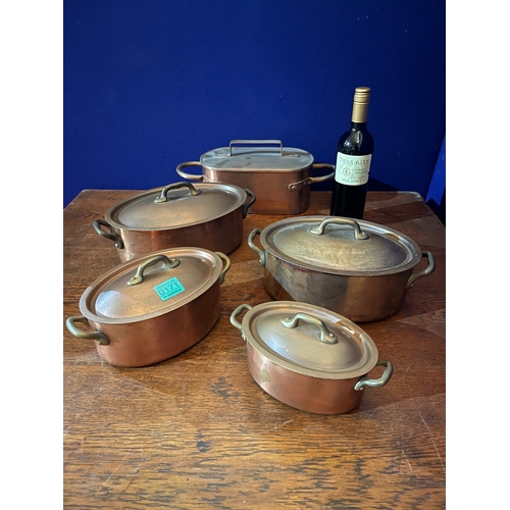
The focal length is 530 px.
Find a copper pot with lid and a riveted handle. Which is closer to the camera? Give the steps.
Copper pot with lid: at (308, 356), depth ~ 81.4 cm
Riveted handle: at (340, 221), depth ~ 106.3 cm
Depths: 81.4 < 106.3
Closer to the camera: copper pot with lid
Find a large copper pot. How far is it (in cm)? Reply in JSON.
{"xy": [152, 305], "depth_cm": 89.1}
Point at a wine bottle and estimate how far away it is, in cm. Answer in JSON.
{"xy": [353, 161], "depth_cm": 114.5}
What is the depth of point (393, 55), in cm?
139.8
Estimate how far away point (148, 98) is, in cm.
148.8
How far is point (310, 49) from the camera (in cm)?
139.7
